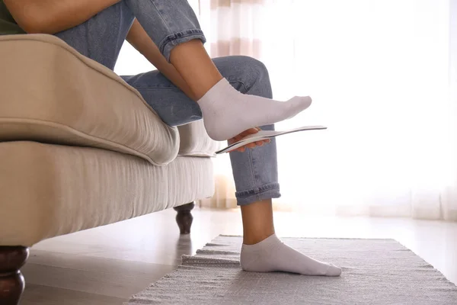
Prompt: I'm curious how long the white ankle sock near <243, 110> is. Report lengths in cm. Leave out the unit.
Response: 23

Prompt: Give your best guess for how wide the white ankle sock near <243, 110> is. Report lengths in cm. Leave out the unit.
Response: 8

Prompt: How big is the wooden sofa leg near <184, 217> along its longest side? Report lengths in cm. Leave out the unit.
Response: 10

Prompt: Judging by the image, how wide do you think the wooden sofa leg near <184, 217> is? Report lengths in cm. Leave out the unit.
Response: 6

